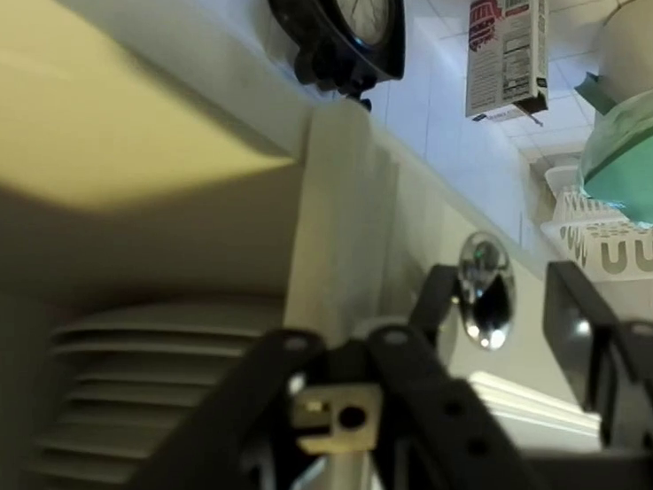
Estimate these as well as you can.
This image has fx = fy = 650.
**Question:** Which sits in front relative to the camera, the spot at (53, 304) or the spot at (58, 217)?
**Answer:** spot at (58, 217)

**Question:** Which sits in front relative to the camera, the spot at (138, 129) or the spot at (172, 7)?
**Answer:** spot at (172, 7)

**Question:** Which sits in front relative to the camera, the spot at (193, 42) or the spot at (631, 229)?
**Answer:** spot at (193, 42)

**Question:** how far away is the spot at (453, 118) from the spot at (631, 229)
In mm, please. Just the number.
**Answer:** 799

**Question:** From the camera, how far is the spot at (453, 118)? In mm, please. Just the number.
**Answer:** 956

